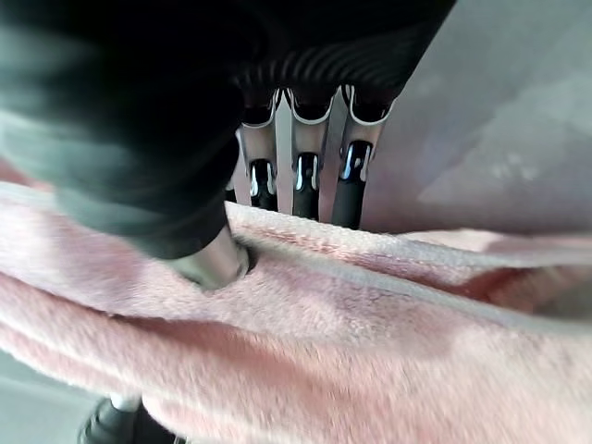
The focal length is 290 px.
Operator: Where along the depth axis is the surface at (569, 114), counting from the camera?
Robot: 12.3 cm
Operator: Distance from the surface at (498, 406) to the surface at (454, 176)?
Robot: 10.8 cm
Operator: The surface at (537, 221) is it farther from camera than the surface at (489, 248)? Return a boolean.
Robot: true
Operator: Estimate the real-world distance between the surface at (489, 248) and the surface at (194, 193).
Robot: 11.4 cm
Operator: Tell me how far into the scene the surface at (313, 79) sits, measured from the camera.
Robot: 7.9 cm
Operator: What is the distance between the camera and the surface at (454, 176)?
Robot: 15.6 cm
Operator: From the camera's point of view, is the surface at (498, 406) or the surface at (194, 193) farther away?
Robot: the surface at (498, 406)
